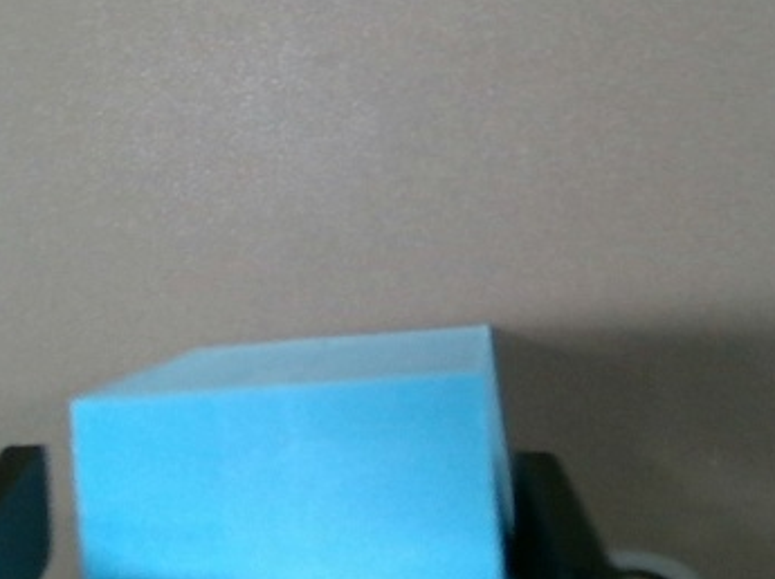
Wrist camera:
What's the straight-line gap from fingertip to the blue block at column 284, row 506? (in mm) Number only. 46
